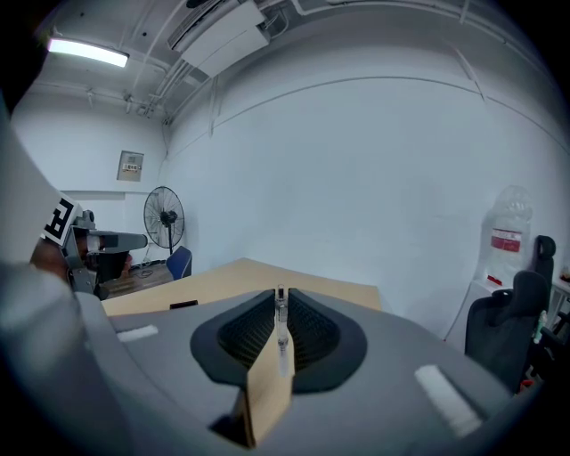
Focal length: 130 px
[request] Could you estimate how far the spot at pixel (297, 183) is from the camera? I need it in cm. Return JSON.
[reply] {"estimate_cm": 83.9}
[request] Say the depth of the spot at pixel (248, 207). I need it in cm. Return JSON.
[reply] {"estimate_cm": 103.5}
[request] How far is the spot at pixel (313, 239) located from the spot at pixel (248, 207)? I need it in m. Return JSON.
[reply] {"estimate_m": 0.555}
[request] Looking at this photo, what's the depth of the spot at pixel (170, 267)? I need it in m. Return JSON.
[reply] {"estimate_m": 0.972}
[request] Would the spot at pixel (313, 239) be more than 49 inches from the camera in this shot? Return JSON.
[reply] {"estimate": false}
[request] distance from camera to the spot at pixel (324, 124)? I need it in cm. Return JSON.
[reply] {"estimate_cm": 72.6}
